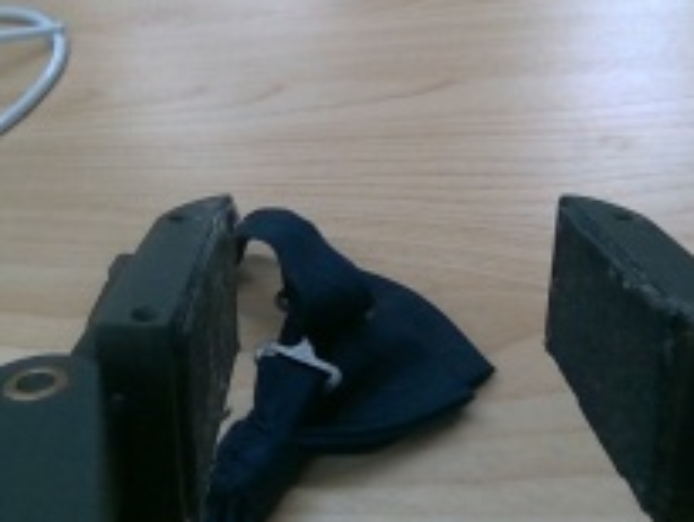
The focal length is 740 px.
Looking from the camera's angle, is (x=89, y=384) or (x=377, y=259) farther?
(x=377, y=259)

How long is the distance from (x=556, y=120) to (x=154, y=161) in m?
0.140

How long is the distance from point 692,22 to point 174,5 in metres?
0.225

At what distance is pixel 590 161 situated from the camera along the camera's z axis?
0.223 m

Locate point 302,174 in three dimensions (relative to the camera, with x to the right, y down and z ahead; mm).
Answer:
(-15, -29, 243)

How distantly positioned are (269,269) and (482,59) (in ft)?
0.387

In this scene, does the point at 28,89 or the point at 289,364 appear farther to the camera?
the point at 28,89

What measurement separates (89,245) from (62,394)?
7.15 inches

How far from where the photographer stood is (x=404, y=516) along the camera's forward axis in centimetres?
16.2

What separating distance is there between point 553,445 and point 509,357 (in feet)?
0.082

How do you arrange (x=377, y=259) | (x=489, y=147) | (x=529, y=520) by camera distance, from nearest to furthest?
(x=529, y=520) → (x=377, y=259) → (x=489, y=147)

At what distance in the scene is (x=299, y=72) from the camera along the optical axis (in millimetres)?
284

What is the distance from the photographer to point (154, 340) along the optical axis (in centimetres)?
7.2

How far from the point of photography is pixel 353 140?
0.250 meters

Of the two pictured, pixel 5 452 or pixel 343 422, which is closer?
pixel 5 452

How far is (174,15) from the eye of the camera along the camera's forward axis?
1.098 ft

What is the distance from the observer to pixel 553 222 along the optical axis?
20.9 cm

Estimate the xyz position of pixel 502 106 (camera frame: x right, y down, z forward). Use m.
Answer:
(0.053, -0.052, 0.248)

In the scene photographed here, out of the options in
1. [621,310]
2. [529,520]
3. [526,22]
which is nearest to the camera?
[621,310]

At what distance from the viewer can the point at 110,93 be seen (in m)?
0.299

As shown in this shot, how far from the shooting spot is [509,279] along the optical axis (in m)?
0.199

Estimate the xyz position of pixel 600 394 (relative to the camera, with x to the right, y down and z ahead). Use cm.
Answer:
(3.1, 1.6, 9.2)

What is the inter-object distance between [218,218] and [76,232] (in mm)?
162
